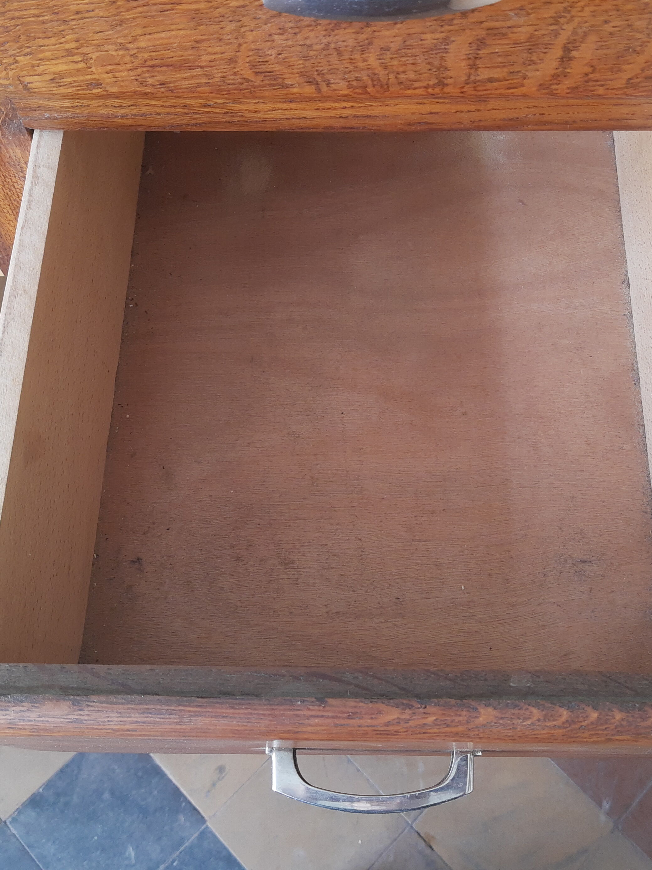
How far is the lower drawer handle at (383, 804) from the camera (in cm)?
48.3
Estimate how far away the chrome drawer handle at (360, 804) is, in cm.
48.3
